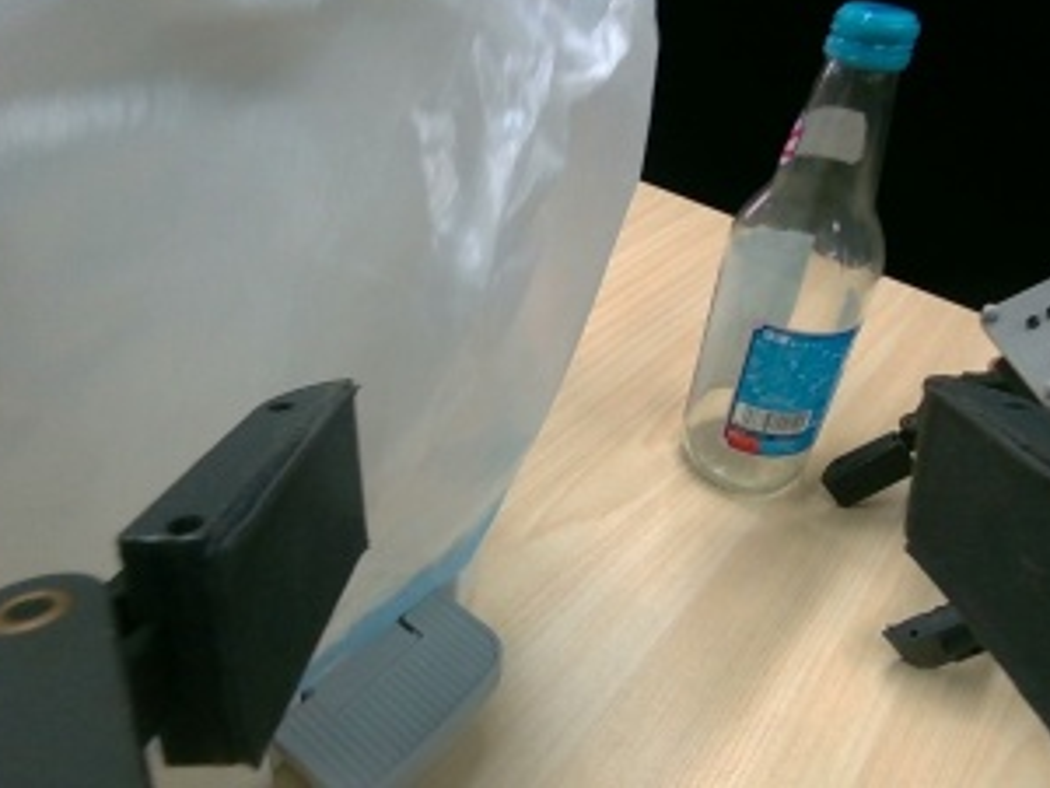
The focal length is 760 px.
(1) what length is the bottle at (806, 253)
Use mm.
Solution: It's about 205 millimetres long.
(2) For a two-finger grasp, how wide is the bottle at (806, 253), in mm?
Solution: 60 millimetres wide.
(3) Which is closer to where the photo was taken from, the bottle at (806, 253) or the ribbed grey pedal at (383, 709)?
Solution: Closer: the ribbed grey pedal
